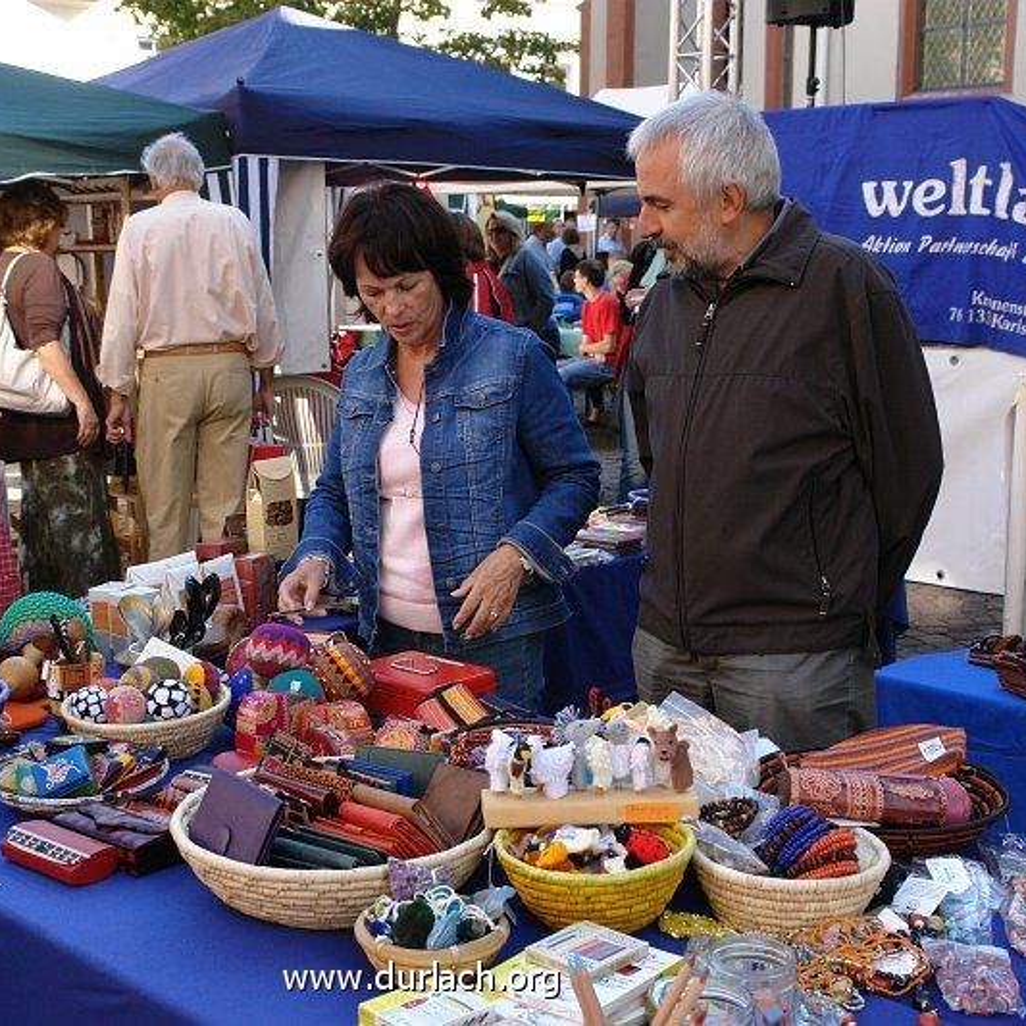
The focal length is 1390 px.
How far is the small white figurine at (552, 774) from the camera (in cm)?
161.2
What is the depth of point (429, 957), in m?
1.457
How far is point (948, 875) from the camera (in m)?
1.663
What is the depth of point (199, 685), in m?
2.332
